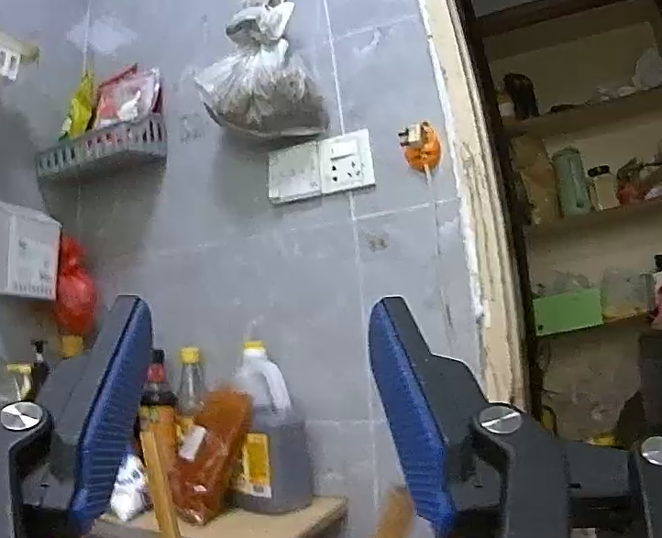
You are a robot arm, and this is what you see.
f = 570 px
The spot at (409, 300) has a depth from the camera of 79.2 cm.
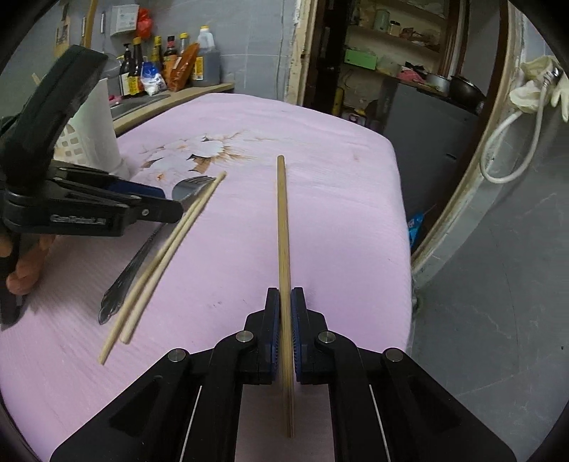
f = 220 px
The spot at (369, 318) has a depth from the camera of 12.7 cm.
